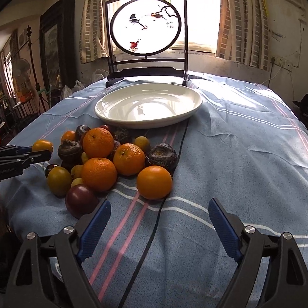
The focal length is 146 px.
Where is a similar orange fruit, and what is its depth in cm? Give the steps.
Pixel: (154, 182)
Opposite edges: (136, 182), (172, 182)
Span in the image = 172 - 136 = 36 px
Real span ≈ 3.9 cm
Depth = focal length * real span / span in the image = 146 * 3.9 / 36 = 15.8 cm
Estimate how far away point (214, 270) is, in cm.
9.4
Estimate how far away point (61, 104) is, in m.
0.439
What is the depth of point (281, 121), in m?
0.298
